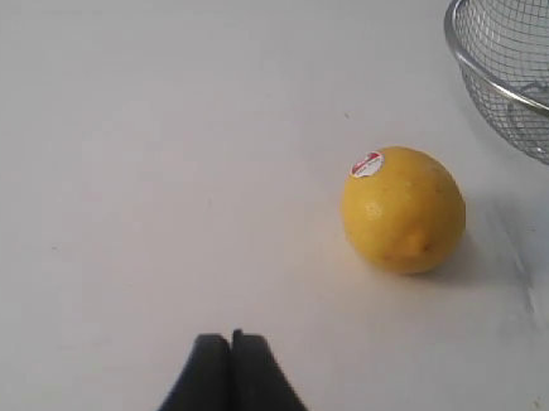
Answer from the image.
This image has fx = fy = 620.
Operator: To set a sponge in the same half of the image as the lemon, should the robot put it in the right or left half?
Robot: right
Operator: Suppose the lemon gets flicked horizontally so it leaves the picture as soon as possible. Does it go right or left?
Robot: right
